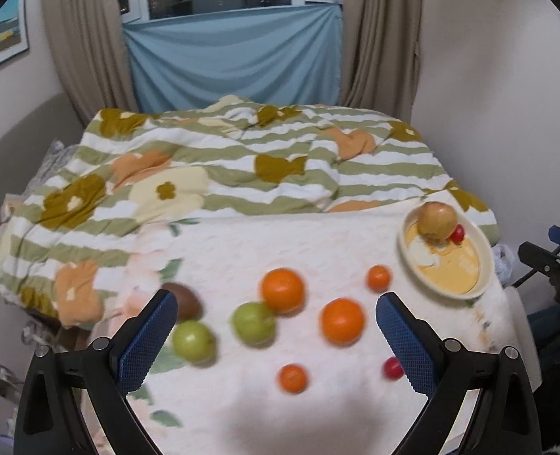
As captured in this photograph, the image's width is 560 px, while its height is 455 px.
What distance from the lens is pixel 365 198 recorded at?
692 mm

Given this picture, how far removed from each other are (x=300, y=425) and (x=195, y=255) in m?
0.289

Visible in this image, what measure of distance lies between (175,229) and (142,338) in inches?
14.27

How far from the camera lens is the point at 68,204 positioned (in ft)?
2.212

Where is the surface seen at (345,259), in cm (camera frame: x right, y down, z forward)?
(10.0, 4.9, 36.3)

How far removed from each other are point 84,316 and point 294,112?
3.898 feet

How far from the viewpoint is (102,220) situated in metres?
0.686

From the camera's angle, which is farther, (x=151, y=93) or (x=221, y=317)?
(x=151, y=93)

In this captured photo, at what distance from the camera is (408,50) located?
3.137 ft

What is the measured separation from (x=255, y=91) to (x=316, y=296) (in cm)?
140.1

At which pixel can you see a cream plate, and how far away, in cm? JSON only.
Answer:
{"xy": [484, 259], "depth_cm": 32.2}

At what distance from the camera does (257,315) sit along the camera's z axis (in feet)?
0.863

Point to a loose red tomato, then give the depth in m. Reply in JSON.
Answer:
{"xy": [393, 368], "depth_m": 0.230}

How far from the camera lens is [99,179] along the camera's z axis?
742mm

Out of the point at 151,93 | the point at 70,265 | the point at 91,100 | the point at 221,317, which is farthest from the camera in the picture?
the point at 151,93

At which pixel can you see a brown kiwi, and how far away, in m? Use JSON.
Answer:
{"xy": [185, 304], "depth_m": 0.283}

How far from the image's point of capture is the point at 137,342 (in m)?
0.068

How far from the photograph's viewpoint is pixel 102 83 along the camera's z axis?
94.5 cm

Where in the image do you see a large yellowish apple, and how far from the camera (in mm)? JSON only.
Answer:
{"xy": [437, 221], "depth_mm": 333}

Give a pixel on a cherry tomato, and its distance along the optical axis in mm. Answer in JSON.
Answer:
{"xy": [457, 234], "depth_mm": 359}

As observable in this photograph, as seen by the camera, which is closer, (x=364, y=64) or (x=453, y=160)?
(x=453, y=160)

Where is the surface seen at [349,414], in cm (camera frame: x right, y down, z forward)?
(8.1, 21.8, 21.5)
